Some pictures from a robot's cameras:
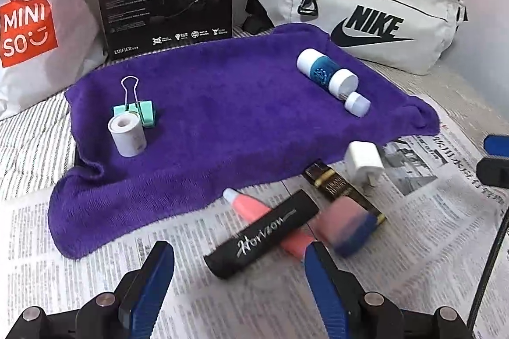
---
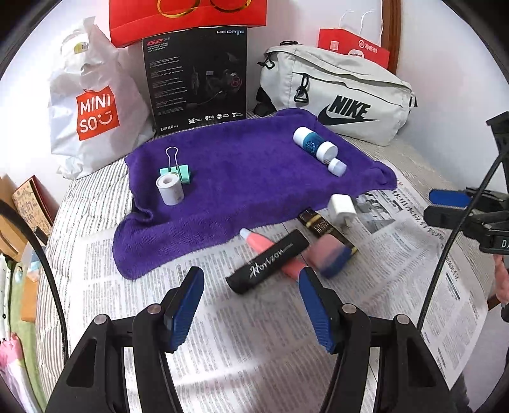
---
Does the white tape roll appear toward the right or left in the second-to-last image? left
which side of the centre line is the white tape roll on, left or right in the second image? left
